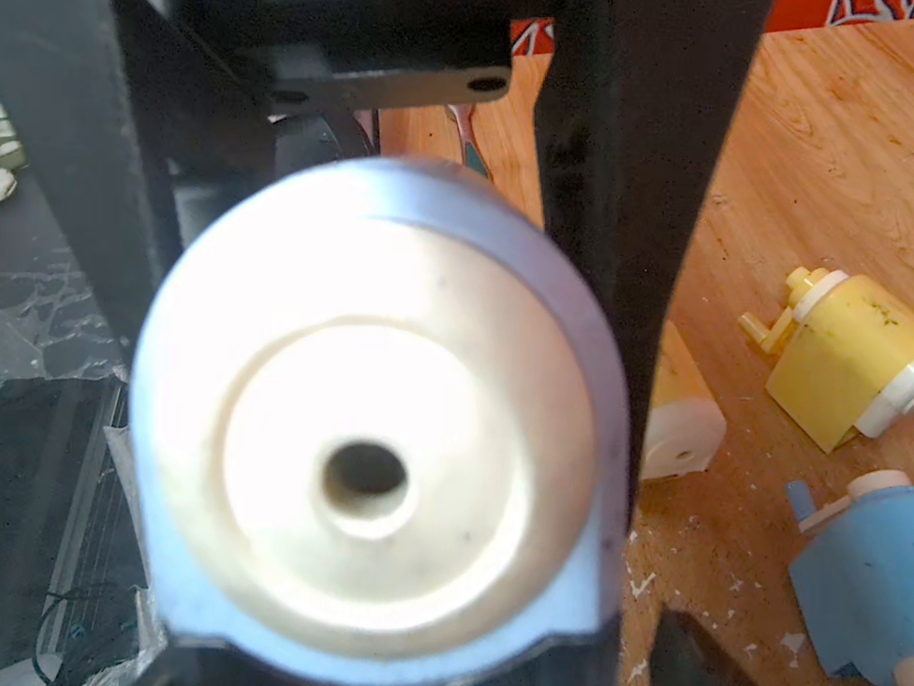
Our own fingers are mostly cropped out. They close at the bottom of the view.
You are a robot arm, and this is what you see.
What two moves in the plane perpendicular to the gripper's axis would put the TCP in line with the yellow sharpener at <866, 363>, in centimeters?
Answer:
21.9 cm right and 8.5 cm down
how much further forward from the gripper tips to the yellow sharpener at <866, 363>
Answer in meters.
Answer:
0.211 m
